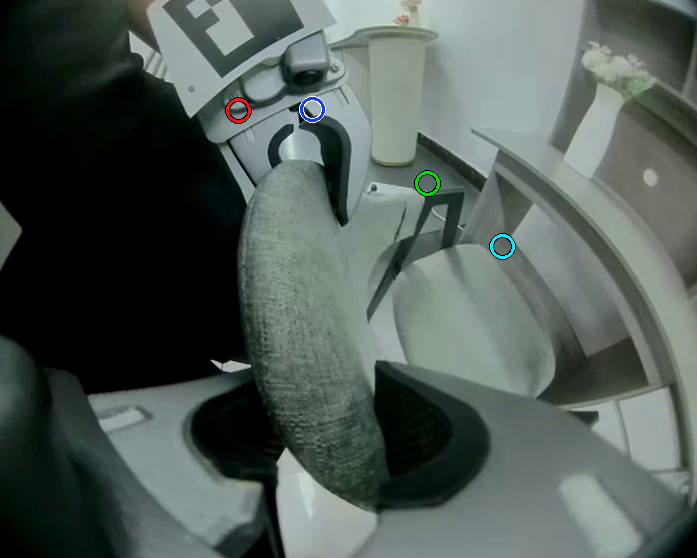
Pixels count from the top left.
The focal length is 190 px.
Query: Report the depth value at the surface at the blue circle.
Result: 10.9 centimeters
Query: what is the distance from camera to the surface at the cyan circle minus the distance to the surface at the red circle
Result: 60.1 centimeters
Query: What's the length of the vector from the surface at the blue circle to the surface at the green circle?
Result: 109.7 centimeters
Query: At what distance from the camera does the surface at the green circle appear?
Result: 100.0 centimeters
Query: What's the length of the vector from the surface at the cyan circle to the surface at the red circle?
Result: 93.9 centimeters
